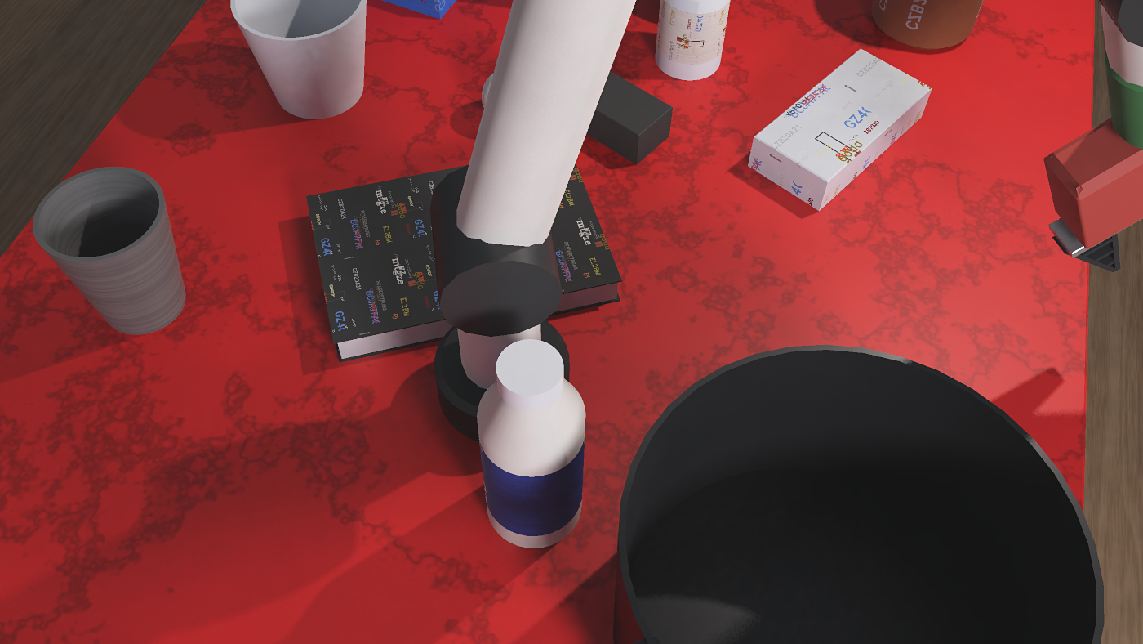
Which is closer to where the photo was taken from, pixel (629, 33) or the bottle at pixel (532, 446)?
the bottle at pixel (532, 446)
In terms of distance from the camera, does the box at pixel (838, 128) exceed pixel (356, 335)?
yes
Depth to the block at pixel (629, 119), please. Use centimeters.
72.1 centimetres
